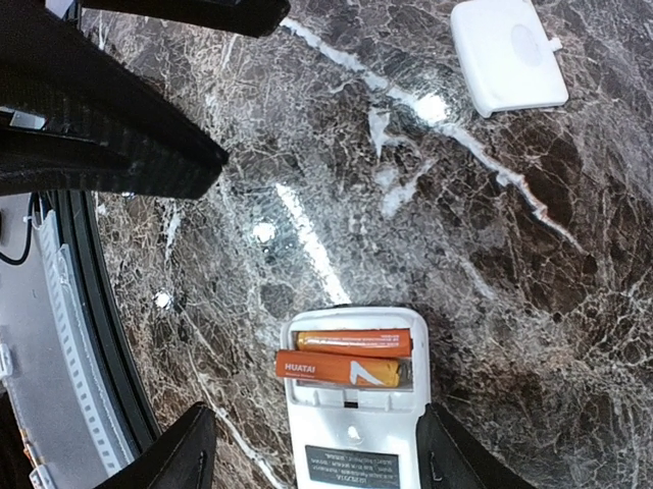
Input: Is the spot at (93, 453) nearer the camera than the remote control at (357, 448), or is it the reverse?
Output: The remote control at (357, 448).
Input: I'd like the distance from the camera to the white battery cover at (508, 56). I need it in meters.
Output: ~0.100 m.
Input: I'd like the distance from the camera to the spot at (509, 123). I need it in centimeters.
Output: ~10.5 cm.
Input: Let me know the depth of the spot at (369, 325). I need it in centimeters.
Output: ~11.4 cm.
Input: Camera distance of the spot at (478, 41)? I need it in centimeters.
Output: ~10.4 cm.
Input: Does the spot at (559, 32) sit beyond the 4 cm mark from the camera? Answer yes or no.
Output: Yes.
